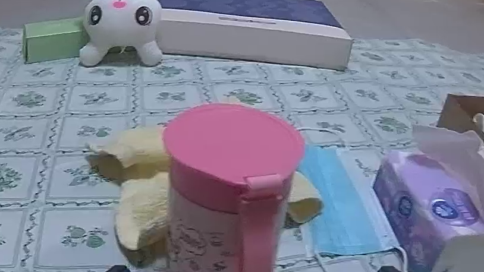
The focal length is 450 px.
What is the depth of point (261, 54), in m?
0.732
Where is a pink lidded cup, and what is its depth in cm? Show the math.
Position in the image: (228, 217)
Edge pixels: (169, 197), (282, 225)
Apparent span = √((282 − 169)² + (225 − 197)²) = 116 px
True span ≈ 7.7 cm
Distance from the camera = focal length × true span ÷ apparent span = 450 × 7.7 ÷ 116 = 29.9 cm
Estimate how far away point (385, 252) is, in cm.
40.4
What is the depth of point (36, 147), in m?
0.462
